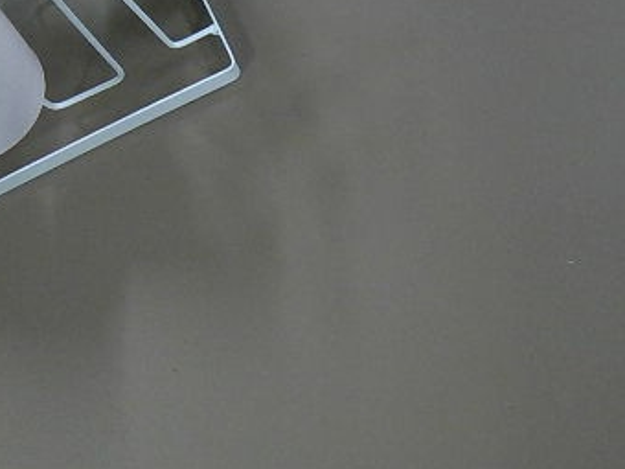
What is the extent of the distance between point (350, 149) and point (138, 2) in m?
0.149

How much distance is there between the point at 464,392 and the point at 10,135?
24.7cm

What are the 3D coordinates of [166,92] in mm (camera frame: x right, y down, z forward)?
(-80, -78, 482)

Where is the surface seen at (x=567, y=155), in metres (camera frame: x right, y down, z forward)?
(0.136, -0.042, 0.447)

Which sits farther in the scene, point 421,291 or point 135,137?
point 135,137

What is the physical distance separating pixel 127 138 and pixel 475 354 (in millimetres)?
221

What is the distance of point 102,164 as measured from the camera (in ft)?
1.573

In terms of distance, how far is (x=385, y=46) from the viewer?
0.474 m

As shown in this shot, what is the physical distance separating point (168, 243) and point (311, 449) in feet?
0.436

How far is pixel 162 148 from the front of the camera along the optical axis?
0.477 meters

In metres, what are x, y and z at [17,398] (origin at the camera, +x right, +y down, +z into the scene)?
(-0.152, 0.085, 0.457)

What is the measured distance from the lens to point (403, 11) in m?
0.477

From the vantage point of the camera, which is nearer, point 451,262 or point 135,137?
point 451,262

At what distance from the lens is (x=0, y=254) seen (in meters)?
0.476

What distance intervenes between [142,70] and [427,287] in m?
0.199

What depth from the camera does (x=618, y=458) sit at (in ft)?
1.350

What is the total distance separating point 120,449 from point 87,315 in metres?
0.072

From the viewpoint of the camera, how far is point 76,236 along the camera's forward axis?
472mm

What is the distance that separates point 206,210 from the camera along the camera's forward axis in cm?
46.6

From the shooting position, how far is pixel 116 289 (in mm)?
463
